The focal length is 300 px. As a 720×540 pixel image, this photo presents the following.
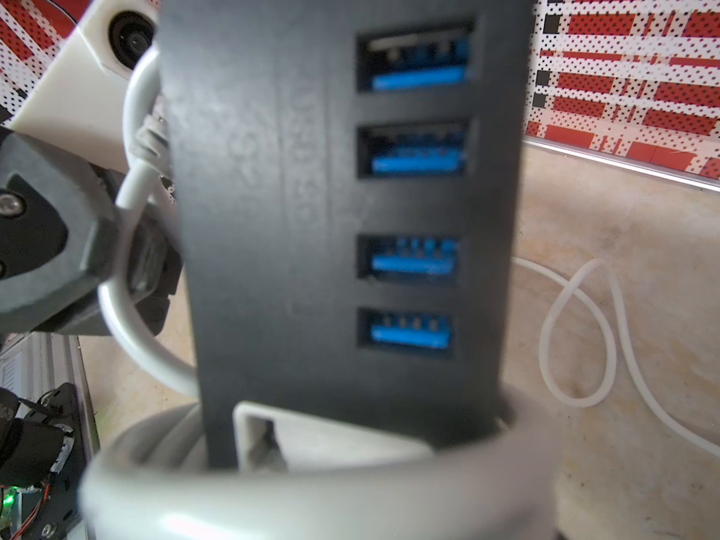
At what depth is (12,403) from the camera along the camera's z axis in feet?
1.060

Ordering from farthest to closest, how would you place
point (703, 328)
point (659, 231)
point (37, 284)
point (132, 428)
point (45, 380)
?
point (45, 380), point (659, 231), point (703, 328), point (37, 284), point (132, 428)

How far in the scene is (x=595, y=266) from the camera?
13.61 inches

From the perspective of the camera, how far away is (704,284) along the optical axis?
315 millimetres

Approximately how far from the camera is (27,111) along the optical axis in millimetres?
118

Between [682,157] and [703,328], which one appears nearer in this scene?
[703,328]

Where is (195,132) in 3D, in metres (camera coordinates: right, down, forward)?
(-0.028, -0.021, 0.049)

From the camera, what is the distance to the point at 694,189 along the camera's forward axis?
376 millimetres

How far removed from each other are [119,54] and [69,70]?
20 millimetres

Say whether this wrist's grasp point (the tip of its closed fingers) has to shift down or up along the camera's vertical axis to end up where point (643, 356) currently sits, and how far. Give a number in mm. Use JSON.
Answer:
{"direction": "down", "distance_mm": 26}

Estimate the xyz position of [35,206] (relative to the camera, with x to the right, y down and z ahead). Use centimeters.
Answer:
(-11.8, -2.2, 10.5)

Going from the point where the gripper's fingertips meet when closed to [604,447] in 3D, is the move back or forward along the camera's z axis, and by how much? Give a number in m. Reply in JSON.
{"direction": "forward", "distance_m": 0.167}

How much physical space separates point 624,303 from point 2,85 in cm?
84.2

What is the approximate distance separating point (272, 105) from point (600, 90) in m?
0.553

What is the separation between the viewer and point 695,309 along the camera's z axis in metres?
0.304

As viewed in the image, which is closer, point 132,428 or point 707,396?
point 132,428

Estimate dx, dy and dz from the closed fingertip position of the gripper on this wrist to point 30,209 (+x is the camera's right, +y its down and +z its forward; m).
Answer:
(-0.116, -0.070, 0.008)

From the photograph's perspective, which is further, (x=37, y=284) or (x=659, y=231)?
(x=659, y=231)

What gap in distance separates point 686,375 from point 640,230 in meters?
0.161

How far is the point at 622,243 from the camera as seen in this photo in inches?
14.20

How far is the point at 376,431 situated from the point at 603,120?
574mm

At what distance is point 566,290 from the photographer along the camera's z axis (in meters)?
0.334

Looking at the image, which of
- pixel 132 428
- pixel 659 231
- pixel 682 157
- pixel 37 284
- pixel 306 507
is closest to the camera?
pixel 306 507

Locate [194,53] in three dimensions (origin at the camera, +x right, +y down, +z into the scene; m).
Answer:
(-0.027, -0.032, 0.047)

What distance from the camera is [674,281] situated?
1.063 feet

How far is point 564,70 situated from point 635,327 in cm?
34.5

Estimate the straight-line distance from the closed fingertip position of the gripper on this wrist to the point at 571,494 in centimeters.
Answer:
26.0
